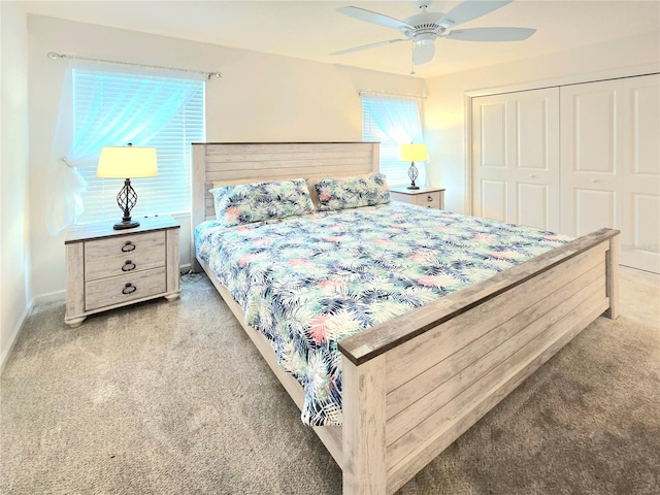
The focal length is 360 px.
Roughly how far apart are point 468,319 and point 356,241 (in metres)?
1.09

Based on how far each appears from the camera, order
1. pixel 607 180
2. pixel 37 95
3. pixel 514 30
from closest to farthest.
1. pixel 514 30
2. pixel 37 95
3. pixel 607 180

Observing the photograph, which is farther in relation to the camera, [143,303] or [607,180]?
[607,180]

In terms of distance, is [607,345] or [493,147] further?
[493,147]

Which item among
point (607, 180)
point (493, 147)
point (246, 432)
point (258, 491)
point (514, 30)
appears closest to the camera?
point (258, 491)

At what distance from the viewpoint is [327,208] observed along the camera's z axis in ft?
11.6

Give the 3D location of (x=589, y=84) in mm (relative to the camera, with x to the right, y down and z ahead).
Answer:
(2660, -1677, 3674)

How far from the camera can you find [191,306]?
9.42ft

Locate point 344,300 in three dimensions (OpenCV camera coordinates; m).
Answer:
(0.06, 0.22, 1.48)

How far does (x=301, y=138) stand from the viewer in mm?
4027

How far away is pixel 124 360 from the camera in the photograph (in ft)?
7.03

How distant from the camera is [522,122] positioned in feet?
14.0

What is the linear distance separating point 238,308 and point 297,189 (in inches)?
54.4

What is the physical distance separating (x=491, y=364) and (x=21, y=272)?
3.13 meters

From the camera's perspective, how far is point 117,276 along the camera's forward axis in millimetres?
2676

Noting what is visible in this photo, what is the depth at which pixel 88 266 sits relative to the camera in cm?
255

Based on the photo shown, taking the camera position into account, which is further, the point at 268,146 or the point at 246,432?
the point at 268,146

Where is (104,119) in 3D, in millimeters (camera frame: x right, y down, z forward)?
(-1857, -1058, 2951)

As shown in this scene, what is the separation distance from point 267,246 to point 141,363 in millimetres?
1007

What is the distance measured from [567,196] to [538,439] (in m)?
3.34

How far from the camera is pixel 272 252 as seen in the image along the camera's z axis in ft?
7.18

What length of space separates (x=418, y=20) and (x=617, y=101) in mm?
2689

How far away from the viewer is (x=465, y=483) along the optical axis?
1.34 m
